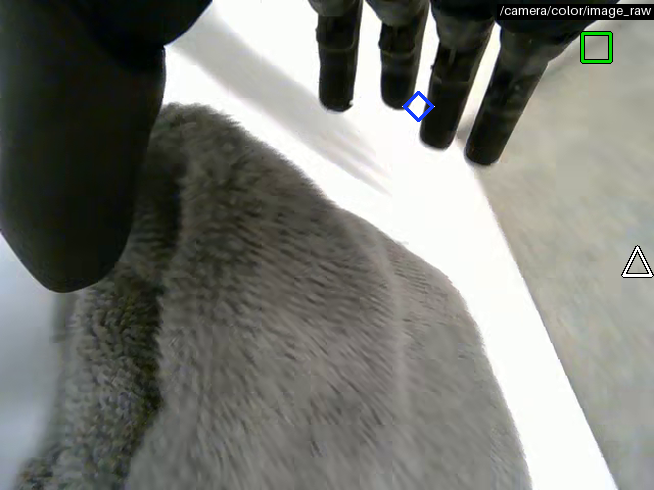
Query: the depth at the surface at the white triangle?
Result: about 54.3 cm
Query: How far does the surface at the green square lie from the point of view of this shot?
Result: about 68.7 cm
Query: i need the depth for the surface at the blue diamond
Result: about 67.7 cm
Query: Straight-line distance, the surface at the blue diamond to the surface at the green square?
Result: about 32.9 cm
